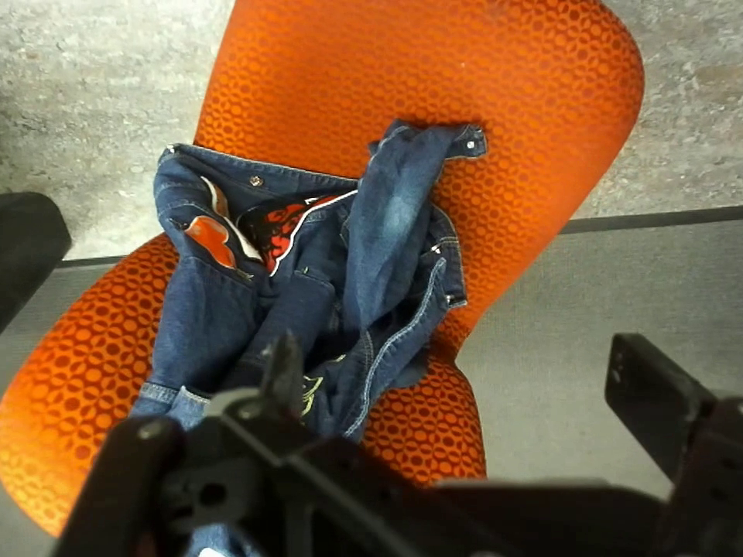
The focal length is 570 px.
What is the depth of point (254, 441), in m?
0.106
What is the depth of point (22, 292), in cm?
139.8
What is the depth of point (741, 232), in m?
1.297
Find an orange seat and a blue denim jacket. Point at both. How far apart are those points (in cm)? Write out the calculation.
Orange seat: at (521, 66), depth ≈ 65.9 cm
Blue denim jacket: at (321, 254), depth ≈ 66.3 cm
Gap in the image plane ≈ 31.8 cm
Depth gap = 66.3 - 65.9 = 0.4 cm
Distance = √(gap in the image plane² + depth gap²) = √(31.8² + 0.4²) = 31.8 cm
